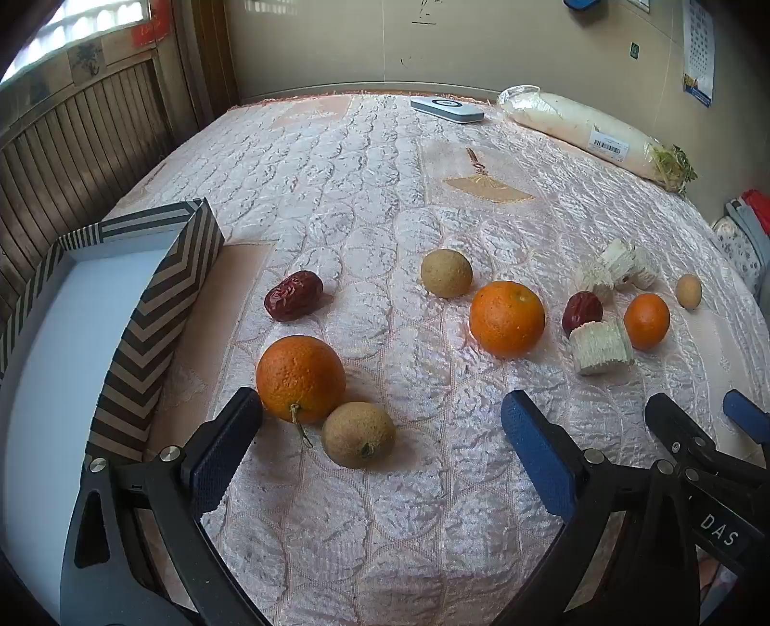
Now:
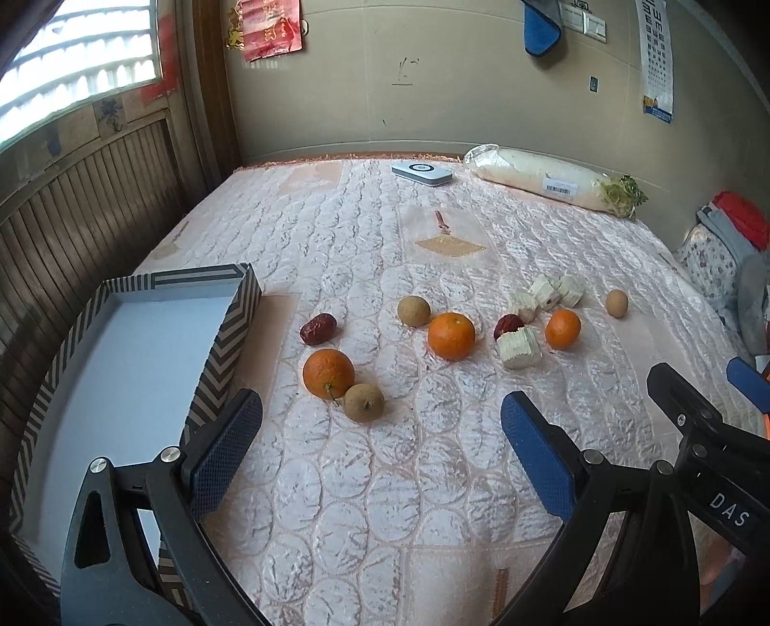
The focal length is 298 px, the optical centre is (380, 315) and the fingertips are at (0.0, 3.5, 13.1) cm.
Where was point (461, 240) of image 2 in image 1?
[503, 183]
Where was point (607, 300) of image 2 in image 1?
[678, 285]
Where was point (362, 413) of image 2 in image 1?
[356, 460]
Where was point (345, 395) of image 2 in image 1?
[326, 426]
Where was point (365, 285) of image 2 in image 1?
[372, 231]
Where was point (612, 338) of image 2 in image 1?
[686, 336]
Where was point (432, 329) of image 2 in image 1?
[481, 306]
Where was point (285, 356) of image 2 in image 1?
[241, 337]
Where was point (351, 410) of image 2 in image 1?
[336, 455]
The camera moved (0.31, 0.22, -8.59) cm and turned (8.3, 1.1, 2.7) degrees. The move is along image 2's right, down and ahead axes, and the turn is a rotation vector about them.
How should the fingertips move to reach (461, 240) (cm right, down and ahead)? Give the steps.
Match in image 1: (503, 183)
Lens distortion: too large to triangulate
Depth ≈ 32.1 cm
Right of the camera ≈ 9.2 cm
Down from the camera ≈ -8.5 cm
From the fingertips = (right, down, depth) - fingertips = (9.2, -8.5, 32.1) - (0.0, 3.5, 13.1) = (9.2, -12.0, 19.0) cm
Would closing now pinch that exact spot? no
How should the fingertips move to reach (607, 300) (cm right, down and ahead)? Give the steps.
Match in image 1: (678, 285)
Lens distortion: too large to triangulate
Depth ≈ 23.3 cm
Right of the camera ≈ 22.5 cm
Down from the camera ≈ -1.5 cm
From the fingertips = (right, down, depth) - fingertips = (22.5, -1.5, 23.3) - (0.0, 3.5, 13.1) = (22.5, -5.0, 10.2) cm
Would closing now pinch that exact spot? no
